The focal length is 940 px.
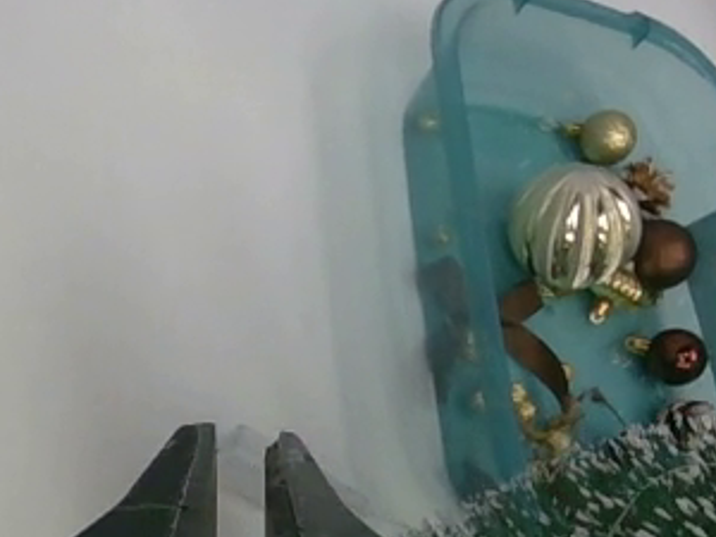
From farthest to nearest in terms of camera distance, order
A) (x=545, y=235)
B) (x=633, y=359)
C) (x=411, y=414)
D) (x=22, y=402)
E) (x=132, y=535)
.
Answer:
1. (x=633, y=359)
2. (x=545, y=235)
3. (x=411, y=414)
4. (x=22, y=402)
5. (x=132, y=535)

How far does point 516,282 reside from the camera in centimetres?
60.0

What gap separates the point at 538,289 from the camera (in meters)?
0.596

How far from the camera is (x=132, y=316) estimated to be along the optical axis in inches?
18.16

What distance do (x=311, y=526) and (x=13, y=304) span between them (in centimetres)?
36.8

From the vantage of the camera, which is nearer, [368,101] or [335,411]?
[335,411]

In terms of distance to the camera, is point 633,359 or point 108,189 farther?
point 633,359

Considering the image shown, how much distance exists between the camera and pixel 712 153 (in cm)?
66.4

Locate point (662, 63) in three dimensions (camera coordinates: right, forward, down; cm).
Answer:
(20.0, 66.4, -13.6)

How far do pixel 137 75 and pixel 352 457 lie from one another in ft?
0.801

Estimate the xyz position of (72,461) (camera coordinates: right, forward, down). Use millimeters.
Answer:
(-132, 415, 90)

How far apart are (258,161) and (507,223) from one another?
0.167 metres

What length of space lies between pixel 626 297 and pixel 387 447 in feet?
0.670

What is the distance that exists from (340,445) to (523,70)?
0.298 m

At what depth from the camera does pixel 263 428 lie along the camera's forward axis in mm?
474

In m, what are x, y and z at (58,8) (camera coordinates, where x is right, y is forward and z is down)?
(-0.168, 0.516, -0.146)

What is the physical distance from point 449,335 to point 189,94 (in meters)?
0.202

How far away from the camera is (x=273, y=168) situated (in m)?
0.547

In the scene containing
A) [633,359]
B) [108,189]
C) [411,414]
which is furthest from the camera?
[633,359]

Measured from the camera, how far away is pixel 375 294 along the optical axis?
1.796 feet

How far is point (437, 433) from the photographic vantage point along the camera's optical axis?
0.529 m

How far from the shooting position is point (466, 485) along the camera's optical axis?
19.51 inches
